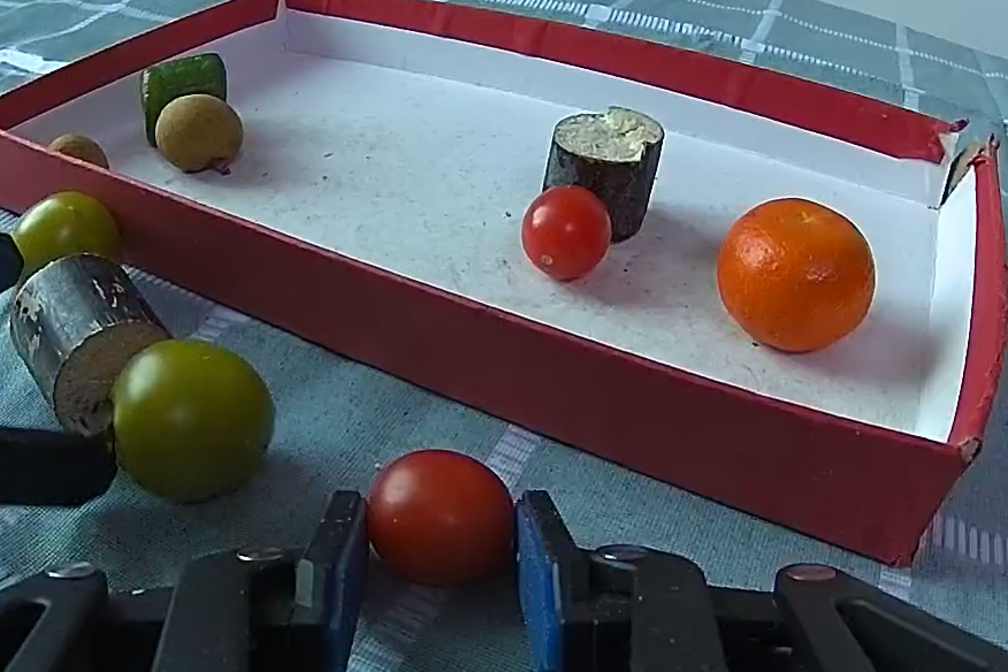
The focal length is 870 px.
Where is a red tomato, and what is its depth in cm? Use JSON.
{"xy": [438, 514], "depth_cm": 14.1}
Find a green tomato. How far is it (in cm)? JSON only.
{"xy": [196, 415], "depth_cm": 16.5}
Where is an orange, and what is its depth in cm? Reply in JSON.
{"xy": [796, 275], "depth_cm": 20.6}
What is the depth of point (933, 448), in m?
0.144
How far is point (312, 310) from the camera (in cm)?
21.2
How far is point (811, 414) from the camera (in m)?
0.154
